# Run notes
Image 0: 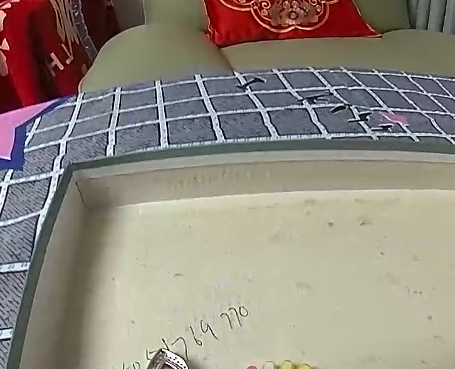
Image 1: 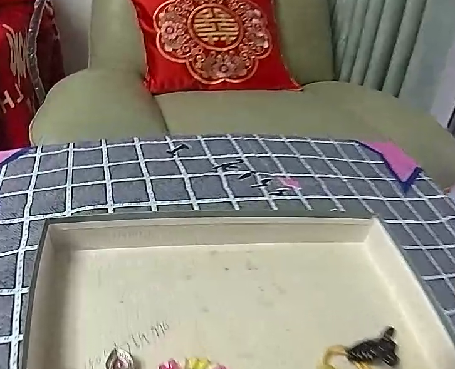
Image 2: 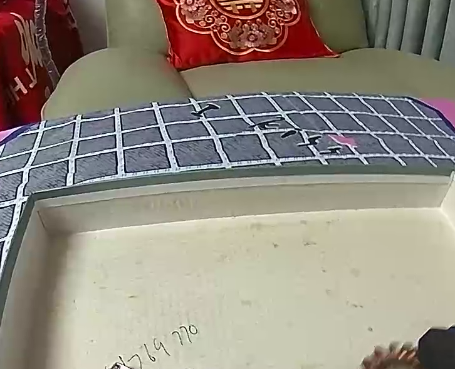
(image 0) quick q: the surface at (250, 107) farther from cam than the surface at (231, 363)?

yep

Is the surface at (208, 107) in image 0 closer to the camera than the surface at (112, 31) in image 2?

yep

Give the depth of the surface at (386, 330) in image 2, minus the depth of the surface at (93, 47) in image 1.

-881 mm

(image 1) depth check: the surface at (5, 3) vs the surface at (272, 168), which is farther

the surface at (5, 3)

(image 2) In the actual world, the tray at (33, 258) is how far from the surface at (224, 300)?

103 mm

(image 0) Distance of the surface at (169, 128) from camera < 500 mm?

yep

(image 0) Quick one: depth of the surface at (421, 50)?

819 mm

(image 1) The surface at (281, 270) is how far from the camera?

306 mm

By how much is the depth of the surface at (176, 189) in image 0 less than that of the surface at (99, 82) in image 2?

385 mm

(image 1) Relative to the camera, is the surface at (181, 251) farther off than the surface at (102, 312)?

yep

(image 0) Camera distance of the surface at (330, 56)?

744 mm

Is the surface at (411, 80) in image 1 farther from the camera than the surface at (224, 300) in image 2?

yep

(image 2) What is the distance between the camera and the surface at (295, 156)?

312 mm

